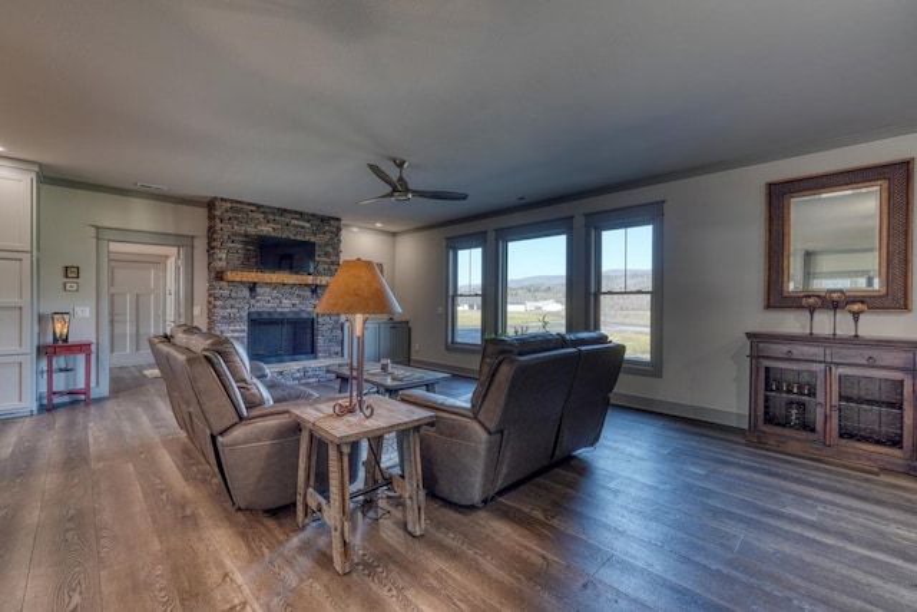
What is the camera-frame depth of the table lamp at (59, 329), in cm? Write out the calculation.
Opposite edges: (60, 312), (60, 343)
True size across the view ≈ 36.7 cm
Apparent size = 343 - 312 = 31 px
Focal length ≈ 410 px
Distance from the camera = focal length * true size / apparent size = 410 * 36.7 / 31 = 485.4 cm
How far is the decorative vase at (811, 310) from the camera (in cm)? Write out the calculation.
Opposite edges: (811, 294), (811, 335)
True size across the view ≈ 36.4 cm
Apparent size = 335 - 294 = 41 px
Distance from the camera = focal length * true size / apparent size = 410 * 36.4 / 41 = 364.0 cm
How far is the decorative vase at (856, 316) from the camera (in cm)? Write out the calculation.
Opposite edges: (856, 300), (856, 337)
True size across the view ≈ 30.4 cm
Apparent size = 337 - 300 = 37 px
Distance from the camera = focal length * true size / apparent size = 410 * 30.4 / 37 = 336.9 cm
